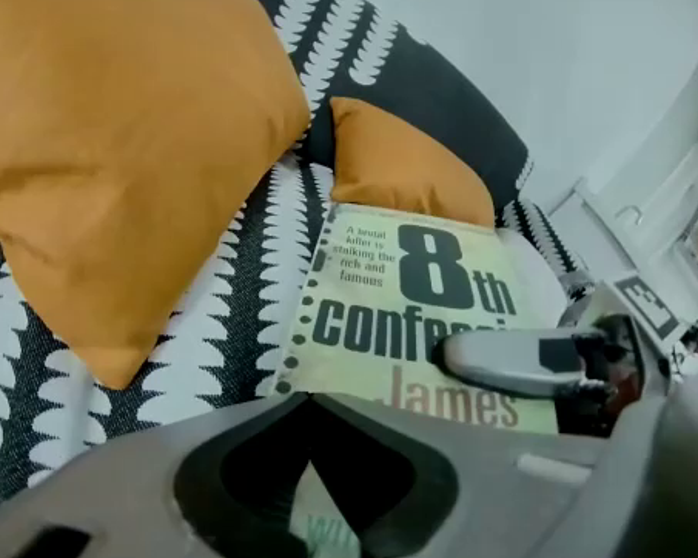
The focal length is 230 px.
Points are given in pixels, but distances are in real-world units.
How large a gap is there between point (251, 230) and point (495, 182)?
0.616 metres

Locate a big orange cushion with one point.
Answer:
(48, 108)

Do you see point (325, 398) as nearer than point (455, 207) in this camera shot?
Yes

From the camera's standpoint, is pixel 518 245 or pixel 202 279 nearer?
pixel 202 279

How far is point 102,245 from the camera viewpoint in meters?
0.061

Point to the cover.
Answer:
[416,299]

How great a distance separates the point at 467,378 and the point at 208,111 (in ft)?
0.679

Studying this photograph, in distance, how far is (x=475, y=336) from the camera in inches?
4.43

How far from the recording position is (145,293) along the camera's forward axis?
0.086 metres

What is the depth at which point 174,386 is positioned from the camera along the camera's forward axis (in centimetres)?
9.8

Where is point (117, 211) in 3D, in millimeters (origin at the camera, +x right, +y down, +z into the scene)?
(-93, -28, 65)

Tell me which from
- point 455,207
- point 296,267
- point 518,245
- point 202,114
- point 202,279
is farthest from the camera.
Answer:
point 518,245

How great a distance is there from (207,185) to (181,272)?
0.054 meters

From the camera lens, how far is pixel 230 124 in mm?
124

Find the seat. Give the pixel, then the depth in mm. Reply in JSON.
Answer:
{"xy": [233, 293], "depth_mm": 149}

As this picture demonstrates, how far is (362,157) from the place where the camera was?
283mm

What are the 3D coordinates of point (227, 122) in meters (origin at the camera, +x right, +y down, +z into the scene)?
(-0.075, -0.103, 0.121)

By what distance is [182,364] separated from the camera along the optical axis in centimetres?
10.7

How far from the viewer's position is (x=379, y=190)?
0.960 feet

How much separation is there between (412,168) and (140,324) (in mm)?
339
